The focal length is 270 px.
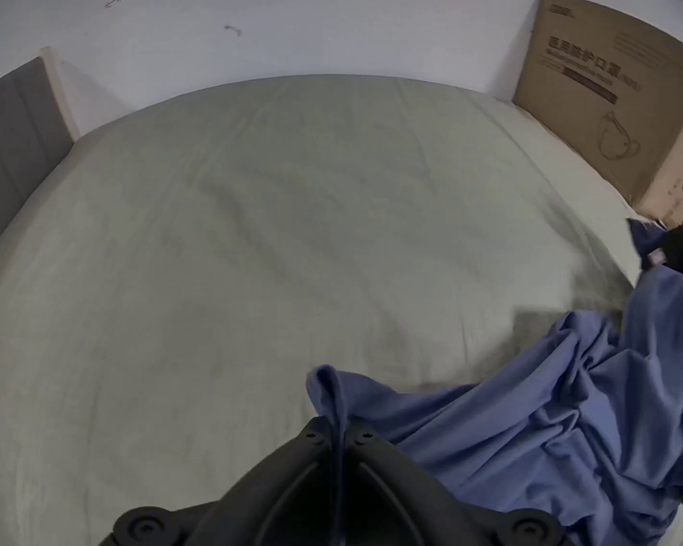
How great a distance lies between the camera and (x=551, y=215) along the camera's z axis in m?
0.285

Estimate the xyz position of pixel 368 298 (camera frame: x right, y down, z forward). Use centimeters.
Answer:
(2.0, 1.8, 19.4)

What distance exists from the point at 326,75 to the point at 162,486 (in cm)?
86.1

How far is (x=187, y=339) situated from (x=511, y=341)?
237 millimetres

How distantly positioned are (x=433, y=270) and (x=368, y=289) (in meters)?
0.058

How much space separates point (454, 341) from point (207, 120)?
1.715ft

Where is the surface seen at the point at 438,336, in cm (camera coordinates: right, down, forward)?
(6.7, 4.3, 17.7)

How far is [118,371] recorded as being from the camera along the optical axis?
14.7 cm

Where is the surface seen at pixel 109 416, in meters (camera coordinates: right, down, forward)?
(-0.163, 0.095, 0.126)

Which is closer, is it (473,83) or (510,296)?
(510,296)

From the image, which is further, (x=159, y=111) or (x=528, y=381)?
(x=159, y=111)

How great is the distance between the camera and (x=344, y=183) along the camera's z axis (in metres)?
0.280

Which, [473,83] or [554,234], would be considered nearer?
[554,234]

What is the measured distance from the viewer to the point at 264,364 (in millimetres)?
161

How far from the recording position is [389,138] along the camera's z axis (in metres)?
0.360

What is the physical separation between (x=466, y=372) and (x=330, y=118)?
406 millimetres

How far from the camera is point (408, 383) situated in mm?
157

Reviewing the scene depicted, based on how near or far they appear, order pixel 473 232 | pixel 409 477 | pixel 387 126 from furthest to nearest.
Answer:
pixel 387 126 > pixel 473 232 > pixel 409 477

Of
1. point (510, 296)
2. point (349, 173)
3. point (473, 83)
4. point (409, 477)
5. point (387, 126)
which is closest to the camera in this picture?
point (409, 477)

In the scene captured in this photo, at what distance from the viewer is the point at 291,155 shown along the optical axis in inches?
12.44

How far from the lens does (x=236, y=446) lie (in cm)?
12.8

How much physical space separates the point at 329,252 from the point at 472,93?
835 millimetres

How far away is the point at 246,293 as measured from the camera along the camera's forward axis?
192 millimetres
